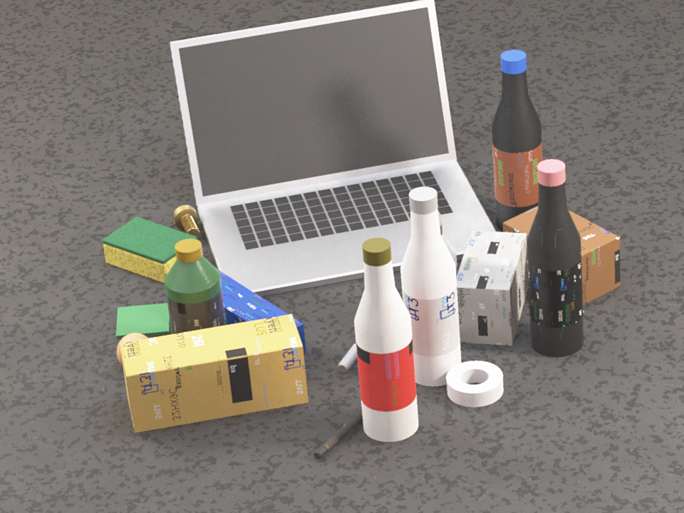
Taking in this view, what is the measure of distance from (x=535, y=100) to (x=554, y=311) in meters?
0.628

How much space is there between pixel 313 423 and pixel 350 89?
1.897 feet

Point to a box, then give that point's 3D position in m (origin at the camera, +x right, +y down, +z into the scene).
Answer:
(491, 287), at (0.169, 0.035, 2.624)

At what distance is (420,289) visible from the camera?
253.6cm

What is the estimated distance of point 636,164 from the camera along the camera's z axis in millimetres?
2990

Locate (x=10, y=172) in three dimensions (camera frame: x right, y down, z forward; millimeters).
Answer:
(-441, -111, 3101)

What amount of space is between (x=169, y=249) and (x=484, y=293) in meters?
0.425

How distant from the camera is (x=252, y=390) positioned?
2.569 m

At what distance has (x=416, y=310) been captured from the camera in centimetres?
255.3

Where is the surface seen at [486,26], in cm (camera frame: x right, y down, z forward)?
(21.0, -33.2, 336.7)

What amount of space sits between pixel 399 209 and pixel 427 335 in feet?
1.246

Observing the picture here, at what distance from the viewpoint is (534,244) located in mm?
2567

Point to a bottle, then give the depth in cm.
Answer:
(554, 268), 256.9 cm

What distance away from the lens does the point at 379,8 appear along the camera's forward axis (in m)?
2.967

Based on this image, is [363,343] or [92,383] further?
[92,383]

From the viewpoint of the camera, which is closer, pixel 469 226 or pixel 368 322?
pixel 368 322

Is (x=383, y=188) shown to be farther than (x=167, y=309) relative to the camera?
Yes

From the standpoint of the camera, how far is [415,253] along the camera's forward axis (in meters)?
2.527

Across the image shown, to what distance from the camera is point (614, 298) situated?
272.6cm
